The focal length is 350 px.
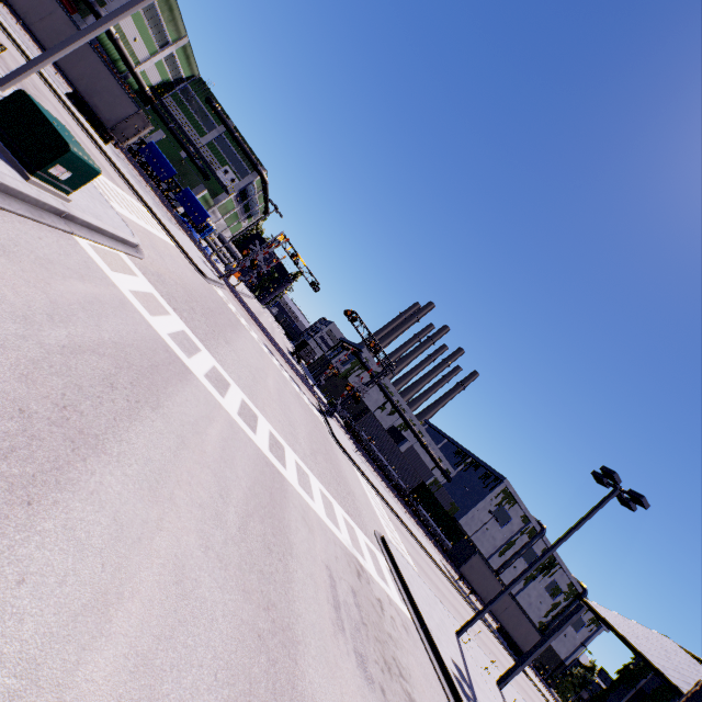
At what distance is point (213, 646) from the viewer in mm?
3633

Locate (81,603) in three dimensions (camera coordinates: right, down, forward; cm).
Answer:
(-213, 200, 278)

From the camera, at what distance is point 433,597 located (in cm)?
1659

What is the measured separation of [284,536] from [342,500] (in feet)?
26.4

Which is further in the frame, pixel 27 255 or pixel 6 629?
pixel 27 255

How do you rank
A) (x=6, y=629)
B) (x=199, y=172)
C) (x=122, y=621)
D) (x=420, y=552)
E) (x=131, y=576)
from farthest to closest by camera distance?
(x=199, y=172) → (x=420, y=552) → (x=131, y=576) → (x=122, y=621) → (x=6, y=629)

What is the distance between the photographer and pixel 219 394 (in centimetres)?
969

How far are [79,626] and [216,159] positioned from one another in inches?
2539

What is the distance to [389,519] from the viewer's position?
24734 millimetres

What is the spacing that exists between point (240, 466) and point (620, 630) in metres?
18.1

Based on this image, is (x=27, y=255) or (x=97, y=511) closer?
(x=97, y=511)

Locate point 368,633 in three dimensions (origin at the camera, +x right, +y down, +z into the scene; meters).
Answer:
(0.36, 5.99, 7.45)

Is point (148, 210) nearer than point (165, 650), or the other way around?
point (165, 650)

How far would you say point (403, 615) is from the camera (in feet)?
35.4

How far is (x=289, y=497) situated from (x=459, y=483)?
64134mm

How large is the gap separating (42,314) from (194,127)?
6276 cm

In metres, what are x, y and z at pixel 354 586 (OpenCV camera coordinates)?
(0.10, 5.85, 8.73)

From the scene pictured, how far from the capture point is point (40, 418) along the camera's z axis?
366cm

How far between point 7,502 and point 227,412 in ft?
21.0

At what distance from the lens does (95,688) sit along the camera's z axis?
8.14ft

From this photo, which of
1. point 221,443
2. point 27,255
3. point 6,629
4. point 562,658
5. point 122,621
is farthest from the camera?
point 562,658

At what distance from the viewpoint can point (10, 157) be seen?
6.88 metres

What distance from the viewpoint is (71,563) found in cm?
293
